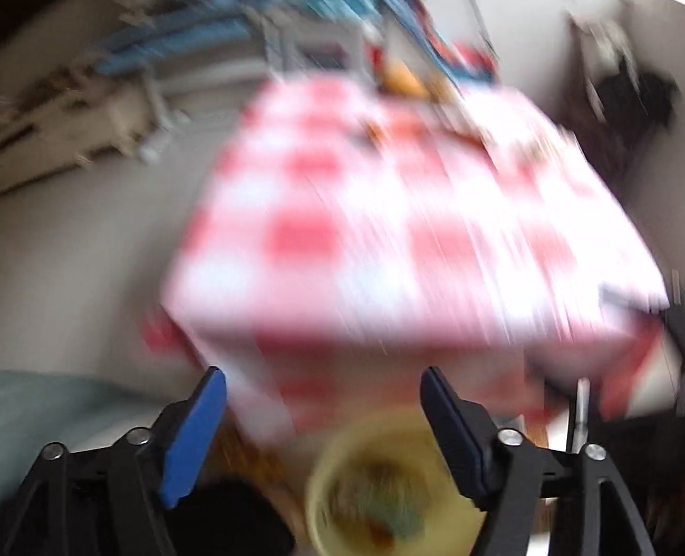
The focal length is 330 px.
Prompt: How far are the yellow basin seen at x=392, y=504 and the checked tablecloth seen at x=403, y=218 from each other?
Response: roughly 0.412 m

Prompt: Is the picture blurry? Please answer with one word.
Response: Yes

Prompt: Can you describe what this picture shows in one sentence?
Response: A blurry view past two dark gripper fingers shows a table with a red and white checked cloth, some items at its far end, and a round yellowish container below its near edge.

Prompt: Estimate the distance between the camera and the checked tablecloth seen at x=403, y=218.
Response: roughly 0.271 m

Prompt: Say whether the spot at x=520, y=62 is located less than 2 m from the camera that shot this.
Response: yes

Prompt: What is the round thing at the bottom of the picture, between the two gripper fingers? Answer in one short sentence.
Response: It is a yellowish basin or bin with some things inside.

